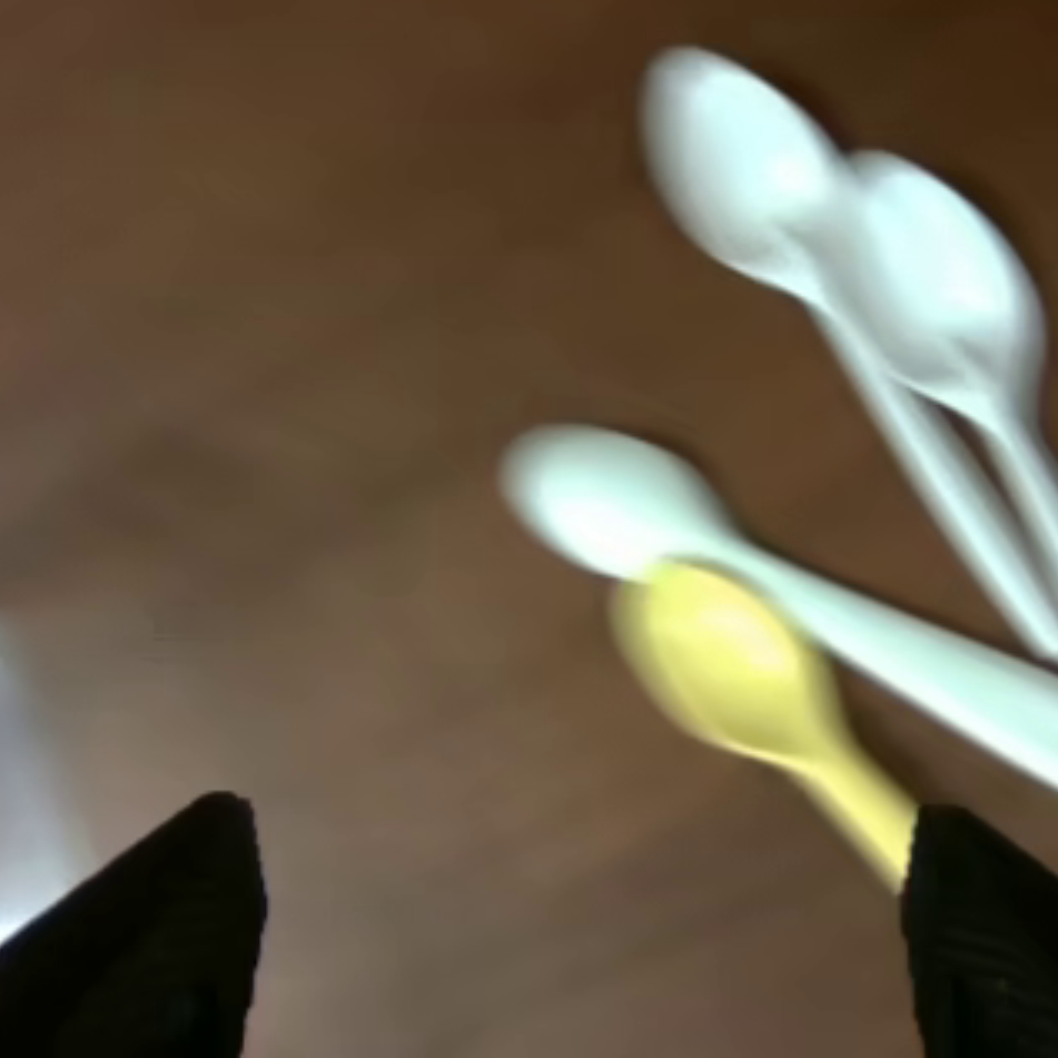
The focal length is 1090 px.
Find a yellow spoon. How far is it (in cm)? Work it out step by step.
Pixel: (735, 675)
Edges: (746, 754), (820, 656)
Apparent span = sqrt((820 - 746)^2 + (754 - 656)^2) = 123 px
Actual span ≈ 2.9 cm
Distance = focal length * actual span / apparent span = 1090 * 2.9 / 123 = 25.7 cm
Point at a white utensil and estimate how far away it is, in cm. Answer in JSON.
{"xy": [609, 495], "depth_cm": 27.5}
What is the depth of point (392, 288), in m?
0.303
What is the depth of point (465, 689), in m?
0.278
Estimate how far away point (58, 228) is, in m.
0.333
